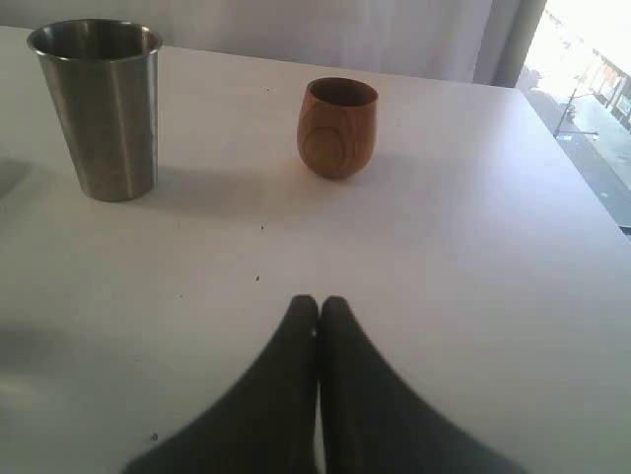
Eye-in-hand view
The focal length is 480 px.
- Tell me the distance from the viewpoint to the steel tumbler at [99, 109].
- 33.5 centimetres.
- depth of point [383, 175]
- 48.6 centimetres.
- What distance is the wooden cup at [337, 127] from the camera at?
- 41.6 centimetres.
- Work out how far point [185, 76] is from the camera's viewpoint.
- 63.9 centimetres.
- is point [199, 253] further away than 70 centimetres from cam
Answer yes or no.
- No.
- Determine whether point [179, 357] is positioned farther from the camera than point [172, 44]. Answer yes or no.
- No.
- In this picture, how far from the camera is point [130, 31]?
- 36.7 centimetres.
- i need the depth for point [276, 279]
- 34.8 centimetres.
